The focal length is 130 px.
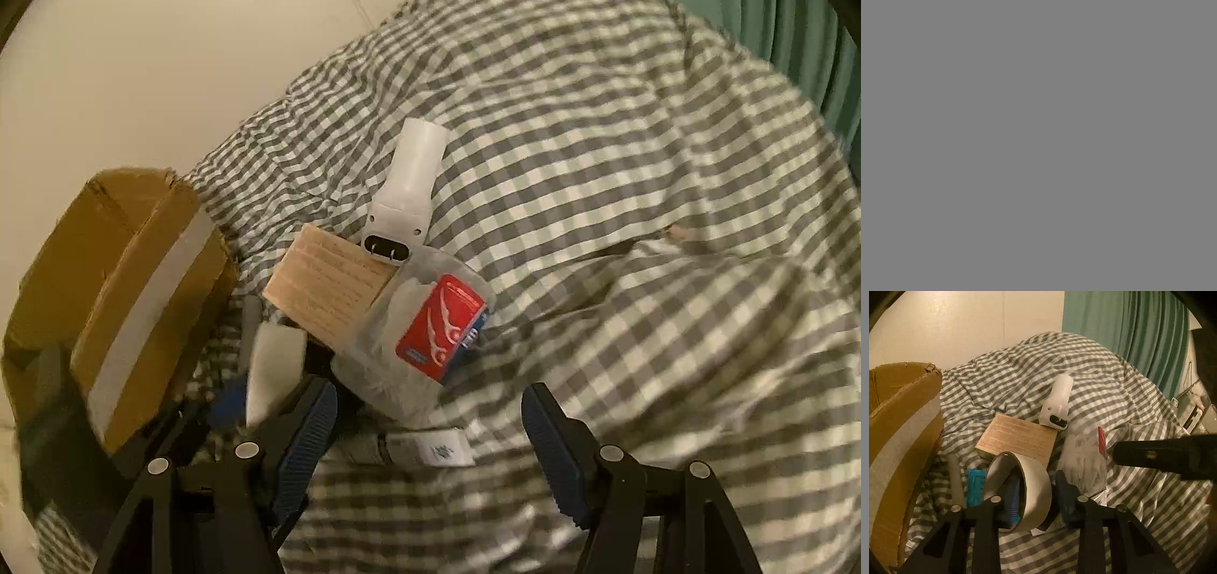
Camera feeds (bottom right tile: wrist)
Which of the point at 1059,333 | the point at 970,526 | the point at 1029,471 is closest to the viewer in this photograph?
the point at 970,526

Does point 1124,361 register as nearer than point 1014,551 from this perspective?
No

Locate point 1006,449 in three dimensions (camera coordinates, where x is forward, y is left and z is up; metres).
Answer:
(0.174, 0.041, -0.014)

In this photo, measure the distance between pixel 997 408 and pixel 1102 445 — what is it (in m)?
0.207

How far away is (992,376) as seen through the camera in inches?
10.75

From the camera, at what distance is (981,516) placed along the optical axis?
0.060 m

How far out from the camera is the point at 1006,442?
7.10 inches

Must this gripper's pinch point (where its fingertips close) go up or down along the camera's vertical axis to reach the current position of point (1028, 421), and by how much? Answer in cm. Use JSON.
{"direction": "up", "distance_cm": 6.1}

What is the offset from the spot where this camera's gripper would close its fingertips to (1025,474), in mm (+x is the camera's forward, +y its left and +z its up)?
(-32, 9, 9)

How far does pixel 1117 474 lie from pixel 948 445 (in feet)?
0.963

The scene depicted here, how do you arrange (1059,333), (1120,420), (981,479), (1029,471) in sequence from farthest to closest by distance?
(1059,333), (1120,420), (981,479), (1029,471)

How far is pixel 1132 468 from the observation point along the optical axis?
16.3 cm

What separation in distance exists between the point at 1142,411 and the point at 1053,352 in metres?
0.254

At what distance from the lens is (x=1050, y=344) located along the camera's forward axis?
0.278m

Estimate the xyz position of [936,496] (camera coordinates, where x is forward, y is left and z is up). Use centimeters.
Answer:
(15.0, 15.6, -8.8)

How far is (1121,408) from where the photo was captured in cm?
23.7

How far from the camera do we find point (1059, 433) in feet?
0.637

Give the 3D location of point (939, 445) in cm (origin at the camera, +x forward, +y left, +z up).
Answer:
(20.6, 18.5, -1.1)

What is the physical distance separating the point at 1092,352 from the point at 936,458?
424 millimetres

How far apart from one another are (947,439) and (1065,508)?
248mm

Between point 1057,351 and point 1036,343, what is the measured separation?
0.252 ft

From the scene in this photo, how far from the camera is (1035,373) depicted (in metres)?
0.259

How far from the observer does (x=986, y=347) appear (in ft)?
1.047

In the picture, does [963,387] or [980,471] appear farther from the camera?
[963,387]

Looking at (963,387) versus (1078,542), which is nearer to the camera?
(1078,542)

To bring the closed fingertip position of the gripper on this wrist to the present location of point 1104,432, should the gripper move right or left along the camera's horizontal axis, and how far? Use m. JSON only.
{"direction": "right", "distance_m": 0.088}

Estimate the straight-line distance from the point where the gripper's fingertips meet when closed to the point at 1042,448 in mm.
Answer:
53
